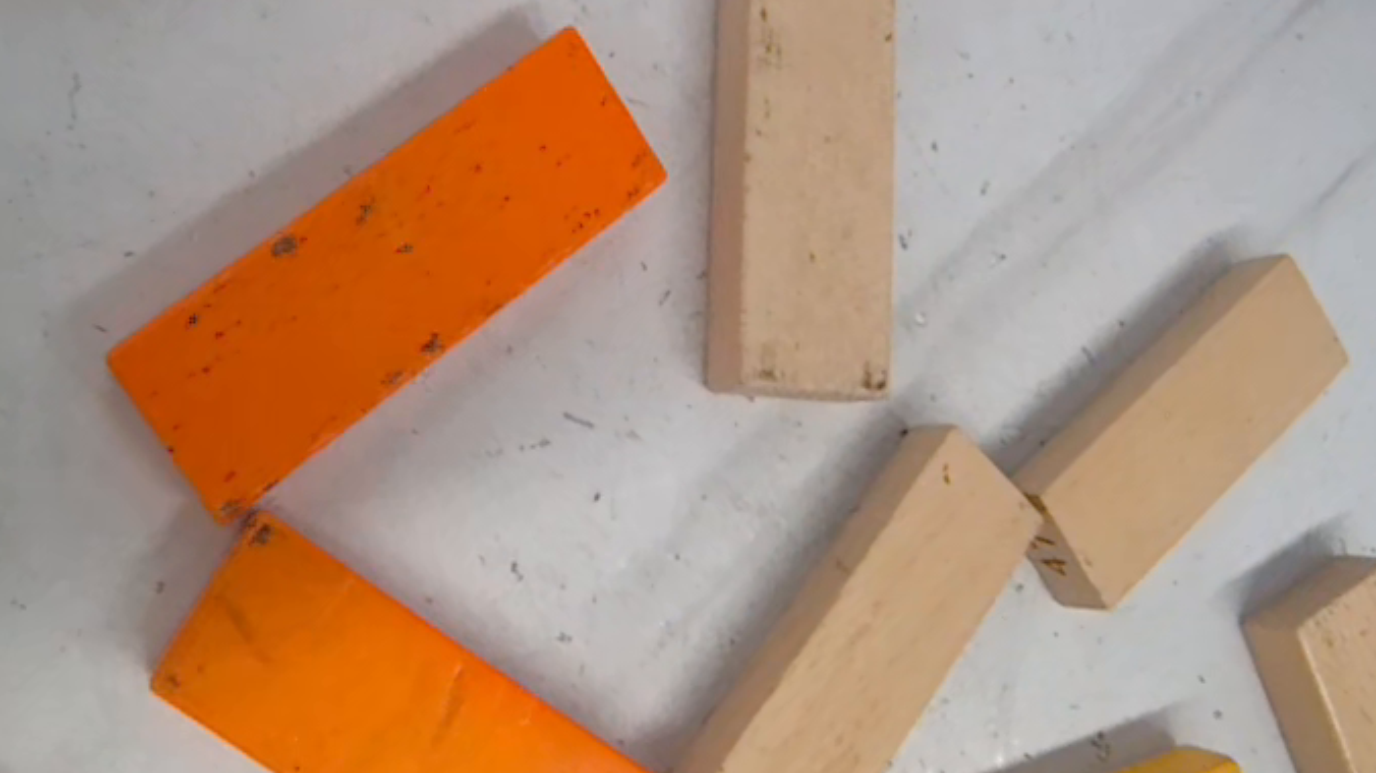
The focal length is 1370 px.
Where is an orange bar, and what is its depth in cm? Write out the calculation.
Position in the image: (359, 298)
Endpoints: (163, 442), (625, 112)
Size in pixels = sqrt((625 - 163)**2 + (442 - 112)**2) = 568 px
Physical size ~ 8.8 cm
Distance from the camera = focal length * physical size / size in pixels = 1370 * 8.8 / 568 = 21.2 cm
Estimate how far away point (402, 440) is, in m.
0.22
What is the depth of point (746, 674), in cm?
23.2
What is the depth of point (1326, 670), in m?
0.26
